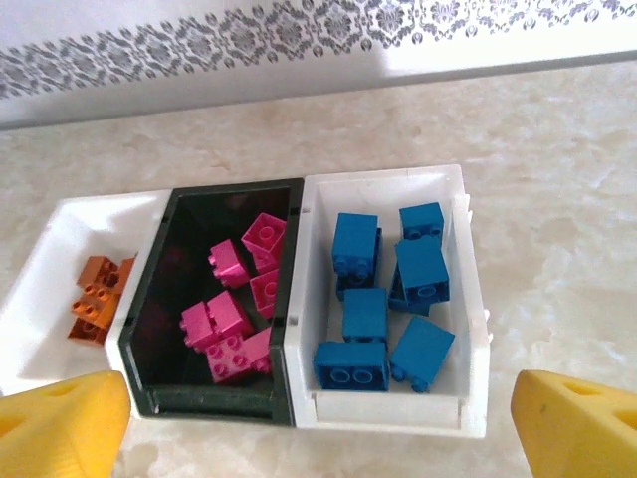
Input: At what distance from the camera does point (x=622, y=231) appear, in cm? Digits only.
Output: 32
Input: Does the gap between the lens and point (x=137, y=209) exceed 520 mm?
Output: no
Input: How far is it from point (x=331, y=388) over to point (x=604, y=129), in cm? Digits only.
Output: 36
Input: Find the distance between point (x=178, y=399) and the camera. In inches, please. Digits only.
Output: 11
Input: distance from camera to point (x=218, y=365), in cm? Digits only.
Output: 30
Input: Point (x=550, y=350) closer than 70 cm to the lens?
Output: yes
